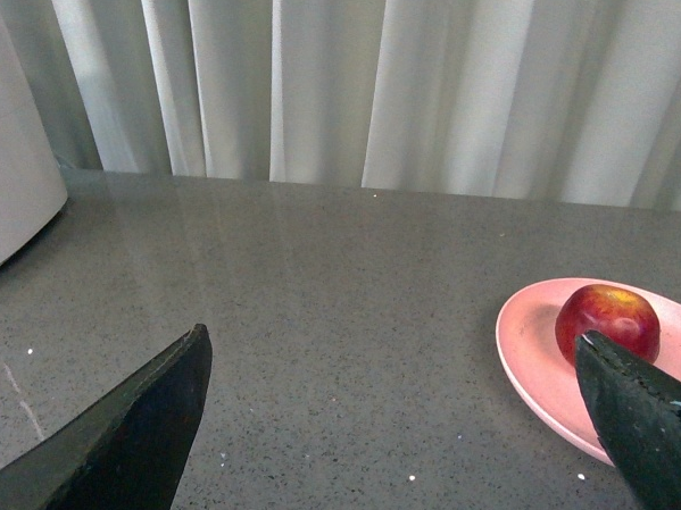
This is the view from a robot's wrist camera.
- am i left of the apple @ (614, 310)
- Yes.
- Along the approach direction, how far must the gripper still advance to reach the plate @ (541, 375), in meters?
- 0.213 meters.
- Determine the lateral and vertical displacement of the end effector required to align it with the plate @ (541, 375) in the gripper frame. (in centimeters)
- Right: 16.4 centimeters and down: 22.8 centimeters.
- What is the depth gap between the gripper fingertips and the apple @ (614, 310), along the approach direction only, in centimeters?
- 22.3 centimeters.
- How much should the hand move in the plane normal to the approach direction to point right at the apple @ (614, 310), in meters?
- Right: 0.216 meters and down: 0.164 meters.
